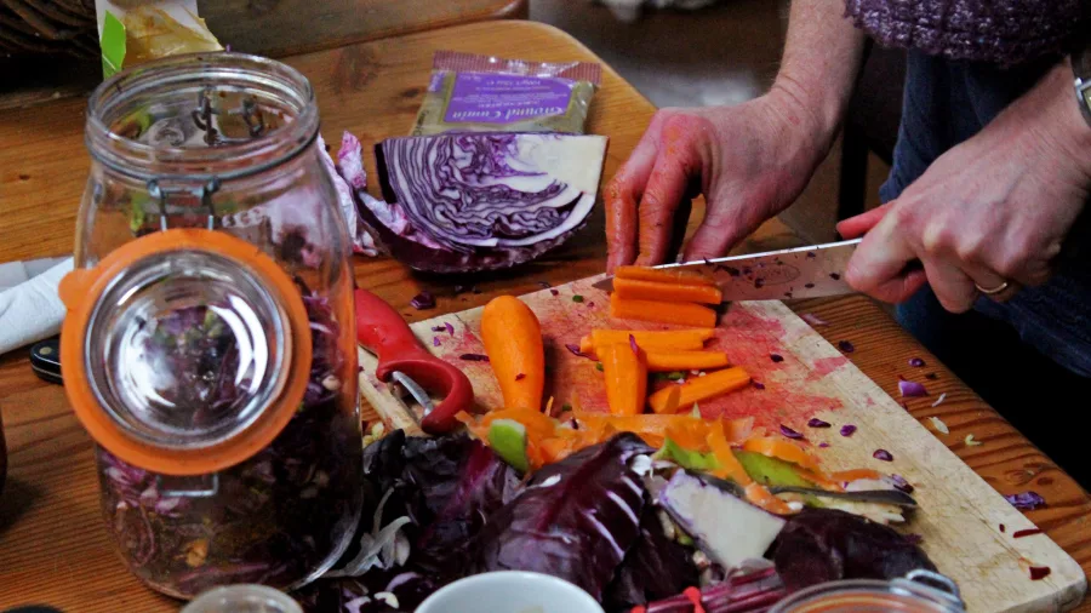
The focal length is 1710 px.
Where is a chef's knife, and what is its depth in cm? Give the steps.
Position in the image: (776, 273)
Endpoints: (594, 285), (846, 265)
Apparent size = sqrt((846 - 594)^2 + (285 - 265)^2) = 253 px
Real size: about 14.0 cm
Depth = focal length * real size / apparent size = 1710 * 14.0 / 253 = 94.6 cm
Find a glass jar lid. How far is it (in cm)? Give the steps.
Position in the image: (184, 350)
Endpoints: (61, 336), (308, 367)
Apparent size = sqrt((308 - 61)^2 + (367 - 336)^2) = 249 px
Real size: about 9.9 cm
Depth = focal length * real size / apparent size = 1710 * 9.9 / 249 = 68.0 cm
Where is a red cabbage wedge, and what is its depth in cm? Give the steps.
Position in the image: (480, 198)
Endpoints: (361, 215), (599, 178)
Apparent size = sqrt((599 - 361)^2 + (215 - 178)^2) = 241 px
Real size: about 14.2 cm
Depth = focal length * real size / apparent size = 1710 * 14.2 / 241 = 100.8 cm
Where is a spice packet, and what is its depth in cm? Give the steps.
Position in the image: (504, 95)
Endpoints: (424, 97), (597, 90)
Apparent size = sqrt((597 - 424)^2 + (97 - 90)^2) = 173 px
Real size: about 11.6 cm
Depth = focal length * real size / apparent size = 1710 * 11.6 / 173 = 114.7 cm
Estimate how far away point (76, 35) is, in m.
1.168
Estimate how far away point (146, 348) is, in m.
0.681
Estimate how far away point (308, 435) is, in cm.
71.4
